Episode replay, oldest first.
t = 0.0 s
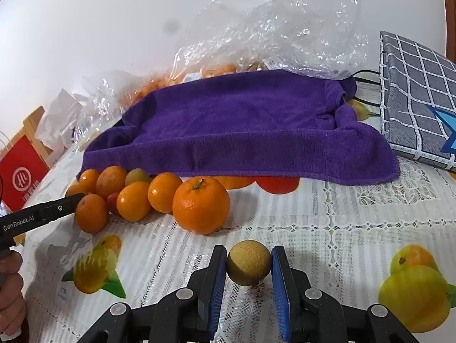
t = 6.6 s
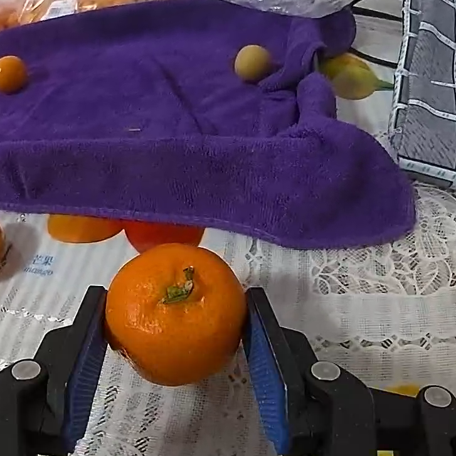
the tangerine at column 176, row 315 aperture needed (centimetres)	4.1
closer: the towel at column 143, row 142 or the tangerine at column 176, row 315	tangerine
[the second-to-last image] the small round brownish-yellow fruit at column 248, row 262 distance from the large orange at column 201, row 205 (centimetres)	5.5
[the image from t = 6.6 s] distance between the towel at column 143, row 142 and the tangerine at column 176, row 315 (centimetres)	8.3
